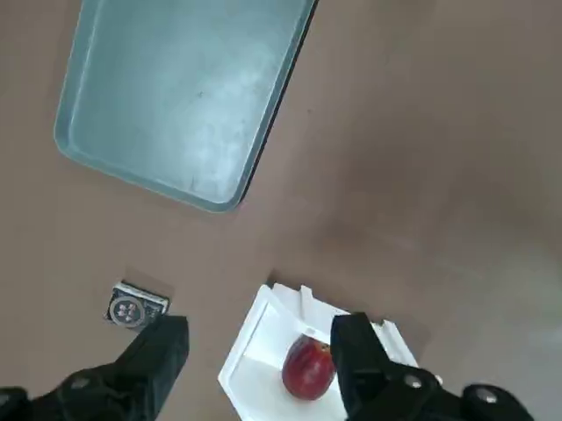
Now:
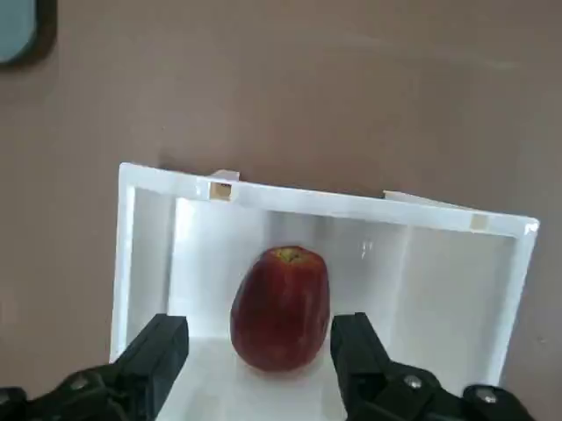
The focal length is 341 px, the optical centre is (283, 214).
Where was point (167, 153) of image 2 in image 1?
[276, 268]
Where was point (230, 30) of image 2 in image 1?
[330, 218]
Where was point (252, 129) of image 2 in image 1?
[324, 268]
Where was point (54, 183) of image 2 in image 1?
[215, 266]
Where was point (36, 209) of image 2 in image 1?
[202, 275]
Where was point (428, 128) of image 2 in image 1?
[420, 294]
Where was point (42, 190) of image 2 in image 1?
[208, 267]
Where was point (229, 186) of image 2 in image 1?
[314, 330]
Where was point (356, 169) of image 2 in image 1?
[373, 303]
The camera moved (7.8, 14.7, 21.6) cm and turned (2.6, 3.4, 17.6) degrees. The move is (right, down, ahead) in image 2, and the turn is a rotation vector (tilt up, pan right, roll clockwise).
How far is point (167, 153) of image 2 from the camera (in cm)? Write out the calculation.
Match in image 1: (276, 268)
Lens distortion: small
With the camera's turn undone = (276, 268) rotated by (-2.6, -3.4, -17.6) degrees = (275, 287)
Shift in y = 287 - 153 = 134 px
Pixels from centre = 287 - 214 = 73 px
Depth = (focal length * move down - pixels from centre * move ahead) / shift = (341 * 14.7 - 73 * 21.6) / 134 = (5012.7 - 1576.8) / 134 = 3435.9 / 134 = 25.6 cm
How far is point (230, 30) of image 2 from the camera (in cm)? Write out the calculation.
Match in image 1: (330, 218)
Lens distortion: small
With the camera's turn undone = (330, 218) rotated by (-2.6, -3.4, -17.6) degrees = (311, 222)
Shift in y = 222 - 30 = 192 px
Pixels from centre = 222 - 214 = 8 px
Depth = (focal length * move down - pixels from centre * move ahead) / shift = (341 * 14.7 - 8 * 21.6) / 192 = (5012.7 - 172.8) / 192 = 4839.9 / 192 = 25.2 cm
